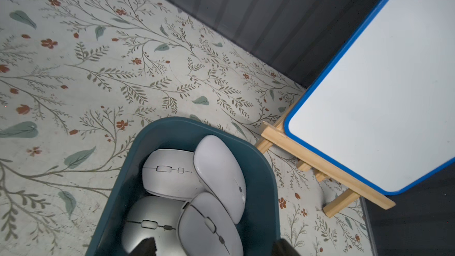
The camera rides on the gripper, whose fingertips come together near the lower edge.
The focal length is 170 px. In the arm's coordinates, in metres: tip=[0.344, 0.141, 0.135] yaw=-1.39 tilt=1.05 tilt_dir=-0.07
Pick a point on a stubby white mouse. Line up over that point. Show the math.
Stubby white mouse: at (217, 167)
Spot straight below the gripper: (184, 251)
Gap right in the picture ≈ 0.025 m
Gap up in the picture ≈ 0.076 m
Picture right, in the arm's axes = (cos(yaw), sin(yaw)) = (cos(-1.39), sin(-1.39)) = (0.180, -0.984)
Picture up, in the arm's axes = (-sin(yaw), cos(yaw)) = (0.984, 0.180)
Move = gap right * picture right + gap up * picture up = 0.025 * (0.180, -0.984) + 0.076 * (0.984, 0.180) = (0.079, -0.011) m
Goal = tip + move = (0.344, 0.141) + (0.079, -0.011) = (0.423, 0.130) m
Length of the move = sqrt(0.079^2 + (-0.011)^2) = 0.080 m
Already lined up (within 0.02 m)? 0.080 >= 0.02, so no
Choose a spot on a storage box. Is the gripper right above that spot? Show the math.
Storage box: at (173, 133)
Spot straight below the gripper: (184, 251)
Gap right in the picture ≈ -0.025 m
Gap up in the picture ≈ 0.112 m
Picture right, in the arm's axes = (cos(yaw), sin(yaw)) = (cos(-1.39), sin(-1.39)) = (0.180, -0.984)
Picture up, in the arm's axes = (-sin(yaw), cos(yaw)) = (0.984, 0.180)
Move = gap right * picture right + gap up * picture up = -0.025 * (0.180, -0.984) + 0.112 * (0.984, 0.180) = (0.106, 0.045) m
Goal = tip + move = (0.344, 0.141) + (0.106, 0.045) = (0.450, 0.186) m
Length of the move = sqrt(0.106^2 + 0.045^2) = 0.115 m
Lined up (within 0.02 m)? 0.115 >= 0.02, so no
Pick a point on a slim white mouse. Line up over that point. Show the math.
Slim white mouse: at (207, 231)
Spot straight below the gripper: (184, 251)
Gap right in the picture ≈ 0.021 m
Gap up in the picture ≈ 0.016 m
Picture right, in the arm's axes = (cos(yaw), sin(yaw)) = (cos(-1.39), sin(-1.39)) = (0.180, -0.984)
Picture up, in the arm's axes = (-sin(yaw), cos(yaw)) = (0.984, 0.180)
Move = gap right * picture right + gap up * picture up = 0.021 * (0.180, -0.984) + 0.016 * (0.984, 0.180) = (0.020, -0.018) m
Goal = tip + move = (0.344, 0.141) + (0.020, -0.018) = (0.364, 0.123) m
Length of the move = sqrt(0.020^2 + (-0.018)^2) = 0.027 m
Already lined up (within 0.02 m)? 0.027 >= 0.02, so no
